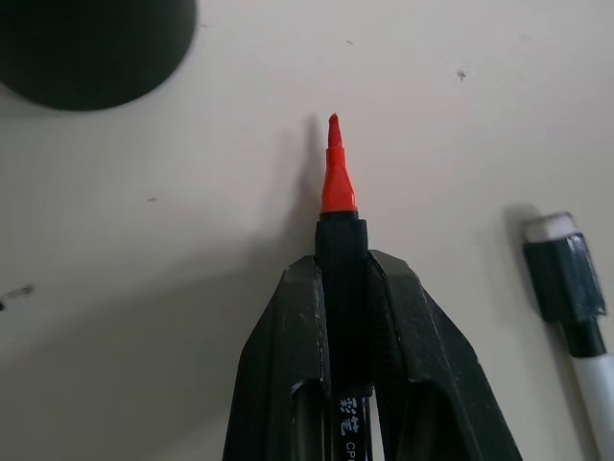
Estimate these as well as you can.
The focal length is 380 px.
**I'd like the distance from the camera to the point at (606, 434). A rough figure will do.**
Roughly 10 cm.

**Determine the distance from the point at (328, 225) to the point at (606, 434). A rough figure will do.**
About 10 cm, straight-line.

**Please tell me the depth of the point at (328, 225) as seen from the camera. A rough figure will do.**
About 10 cm.

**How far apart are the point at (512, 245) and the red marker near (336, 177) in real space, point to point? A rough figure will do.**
Best guess: 6 cm.

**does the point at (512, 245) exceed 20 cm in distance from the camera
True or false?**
false

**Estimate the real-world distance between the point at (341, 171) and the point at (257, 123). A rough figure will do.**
Straight line: 3 cm.

